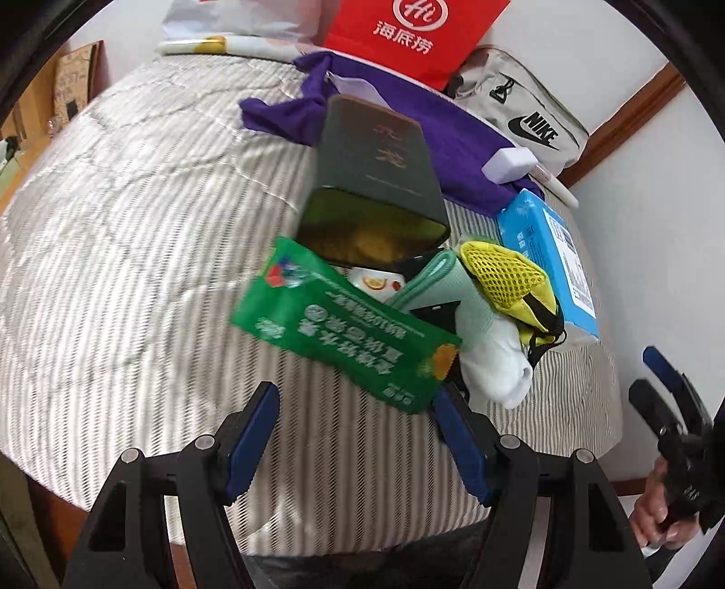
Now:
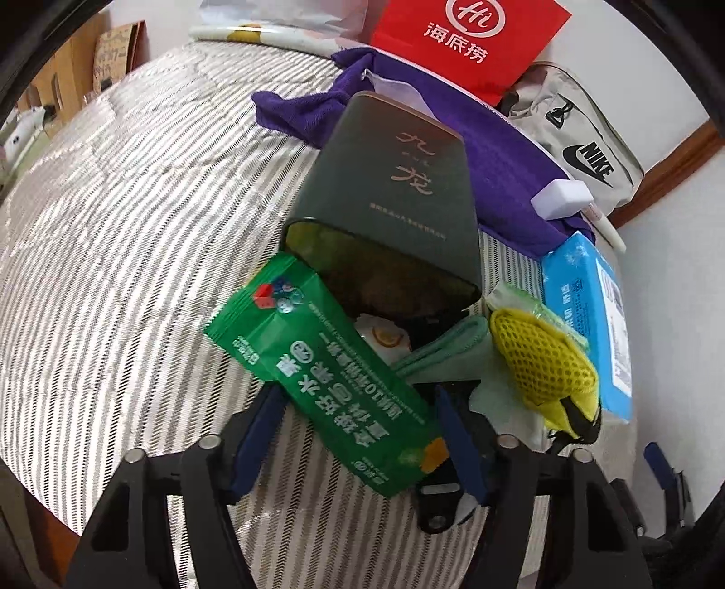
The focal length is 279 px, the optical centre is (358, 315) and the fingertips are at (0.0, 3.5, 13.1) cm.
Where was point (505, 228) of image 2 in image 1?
[463, 193]
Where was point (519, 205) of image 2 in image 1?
[473, 172]
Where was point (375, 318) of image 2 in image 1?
[363, 270]
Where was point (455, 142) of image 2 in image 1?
[414, 127]
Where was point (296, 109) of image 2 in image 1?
[282, 112]
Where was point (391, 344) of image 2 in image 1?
[379, 287]
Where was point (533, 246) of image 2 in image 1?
[488, 205]
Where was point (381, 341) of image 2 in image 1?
[372, 286]
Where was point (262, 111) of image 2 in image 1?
[249, 115]
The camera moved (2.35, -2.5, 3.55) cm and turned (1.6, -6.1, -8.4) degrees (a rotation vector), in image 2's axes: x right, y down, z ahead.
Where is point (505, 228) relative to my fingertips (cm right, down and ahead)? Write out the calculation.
In image 1: (463, 193)
Lens distortion: too large to triangulate
Depth by eye ≈ 20.4 cm
Right of the camera ≈ 12.5 cm
Down from the camera ≈ -7.3 cm
Offset = (right, down, depth) − fingertips = (12.5, -7.3, 20.4) − (0.0, 3.5, 13.1) = (12.5, -10.8, 7.3) cm
Between the fingers? no
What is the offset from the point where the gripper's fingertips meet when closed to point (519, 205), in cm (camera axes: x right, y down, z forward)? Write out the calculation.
In image 1: (473, 172)
Lens distortion: too large to triangulate
Depth by eye ≈ 18.5 cm
Right of the camera ≈ 13.1 cm
Down from the camera ≈ -8.9 cm
Offset = (right, down, depth) − fingertips = (13.1, -8.9, 18.5) − (0.0, 3.5, 13.1) = (13.1, -12.4, 5.4) cm
Between the fingers? no
